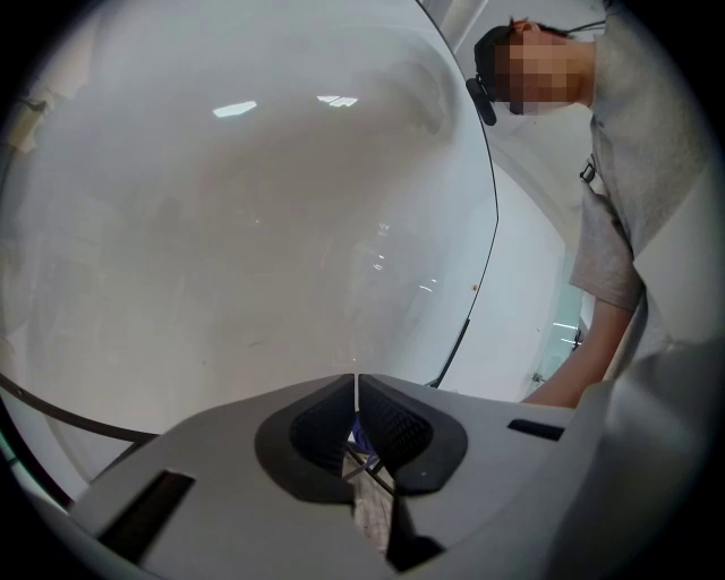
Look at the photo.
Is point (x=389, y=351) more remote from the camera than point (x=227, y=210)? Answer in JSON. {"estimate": true}
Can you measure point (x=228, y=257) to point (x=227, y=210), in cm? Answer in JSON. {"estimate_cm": 3.4}
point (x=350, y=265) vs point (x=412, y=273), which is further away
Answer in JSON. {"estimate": "point (x=412, y=273)"}
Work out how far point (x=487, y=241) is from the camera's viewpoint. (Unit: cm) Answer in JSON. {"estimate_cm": 67.5}
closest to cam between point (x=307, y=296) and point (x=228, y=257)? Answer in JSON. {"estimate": "point (x=228, y=257)"}
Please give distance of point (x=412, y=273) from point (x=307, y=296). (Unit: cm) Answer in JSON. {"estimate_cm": 18.9}
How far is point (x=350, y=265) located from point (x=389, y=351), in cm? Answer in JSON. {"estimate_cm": 20.4}
